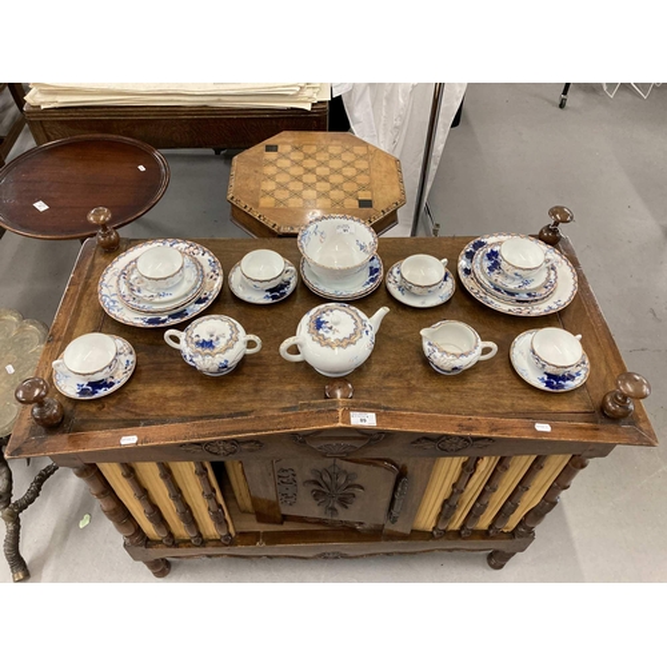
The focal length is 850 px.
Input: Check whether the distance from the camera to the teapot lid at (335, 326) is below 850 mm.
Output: no
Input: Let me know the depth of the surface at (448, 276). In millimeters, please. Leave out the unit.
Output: 1546
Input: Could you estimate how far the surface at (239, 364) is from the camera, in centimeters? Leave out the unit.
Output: 142.8
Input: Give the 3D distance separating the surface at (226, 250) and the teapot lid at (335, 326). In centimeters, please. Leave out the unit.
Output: 34.4
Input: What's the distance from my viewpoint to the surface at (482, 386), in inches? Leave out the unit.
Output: 55.3
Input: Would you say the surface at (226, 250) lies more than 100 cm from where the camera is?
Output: yes
